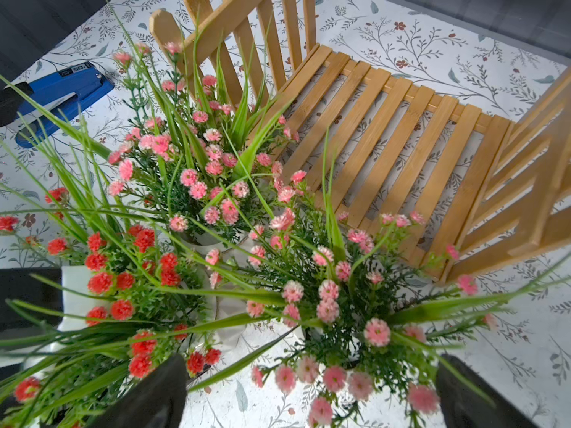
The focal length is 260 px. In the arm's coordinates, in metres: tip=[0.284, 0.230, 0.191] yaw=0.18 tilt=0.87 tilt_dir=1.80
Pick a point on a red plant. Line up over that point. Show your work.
Red plant: pixel (126, 277)
Spot straight below the gripper: (321, 366)
Gap right in the picture ≈ -0.116 m
Gap up in the picture ≈ 0.042 m
Picture right, in the arm's axes = (cos(yaw), sin(yaw)) = (cos(0.18), sin(0.18)) = (0.984, 0.179)
Picture up, in the arm's axes = (-sin(yaw), cos(yaw)) = (-0.179, 0.984)
Move = gap right × picture right + gap up × picture up = -0.116 × (0.984, 0.179) + 0.042 × (-0.179, 0.984) = (-0.122, 0.021) m
Target = tip + move = (0.284, 0.230) + (-0.122, 0.021) = (0.162, 0.251) m
Distance to move = √((-0.122)² + 0.021²) = 0.124 m
Lined up already (within 0.02 m)? 0.124 ≥ 0.02, so no
